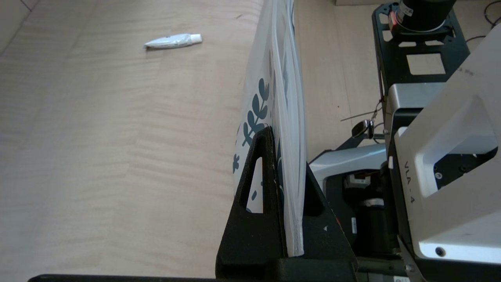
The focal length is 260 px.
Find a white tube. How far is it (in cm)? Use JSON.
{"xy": [180, 40], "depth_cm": 31.4}
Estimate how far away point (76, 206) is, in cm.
23.6
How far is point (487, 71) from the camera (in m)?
0.21
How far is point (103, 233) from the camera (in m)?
0.22
